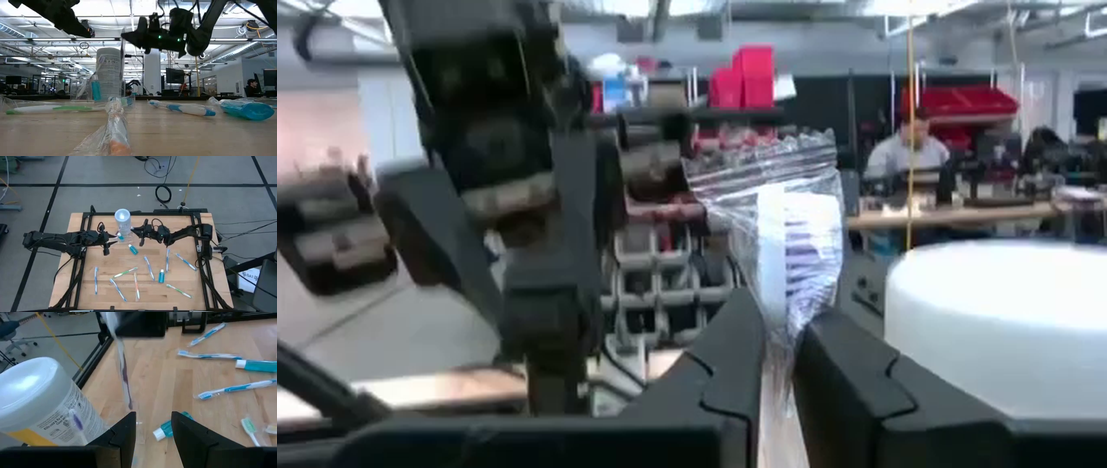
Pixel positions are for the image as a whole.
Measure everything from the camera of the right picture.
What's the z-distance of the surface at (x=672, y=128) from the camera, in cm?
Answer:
26.3 centimeters
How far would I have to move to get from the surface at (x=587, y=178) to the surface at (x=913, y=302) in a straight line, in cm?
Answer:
13.6 centimeters
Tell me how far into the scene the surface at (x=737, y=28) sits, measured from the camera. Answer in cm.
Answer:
458.5 centimeters
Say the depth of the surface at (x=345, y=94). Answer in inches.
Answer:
174.6 inches
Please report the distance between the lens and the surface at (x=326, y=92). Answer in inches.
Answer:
173.6 inches
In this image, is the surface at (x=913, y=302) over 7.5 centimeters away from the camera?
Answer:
Yes
